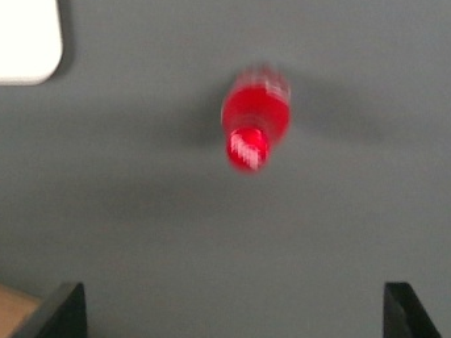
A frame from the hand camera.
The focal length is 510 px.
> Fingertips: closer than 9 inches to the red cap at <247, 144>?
yep
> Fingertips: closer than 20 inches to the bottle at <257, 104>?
yep
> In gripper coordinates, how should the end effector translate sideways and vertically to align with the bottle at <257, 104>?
right by 0.2 inches and up by 1.4 inches
